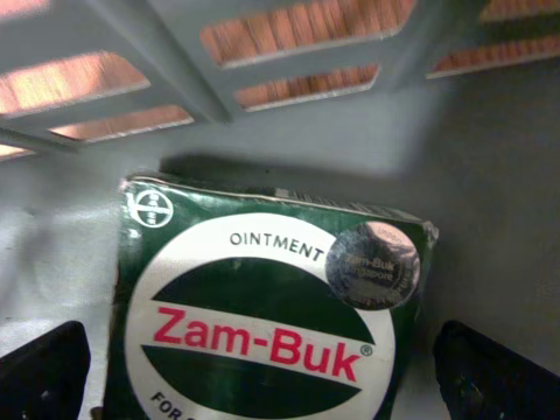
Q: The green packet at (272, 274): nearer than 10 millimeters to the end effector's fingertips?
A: No.
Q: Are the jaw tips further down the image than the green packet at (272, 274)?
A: Yes.
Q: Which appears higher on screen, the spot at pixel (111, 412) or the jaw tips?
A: The jaw tips.
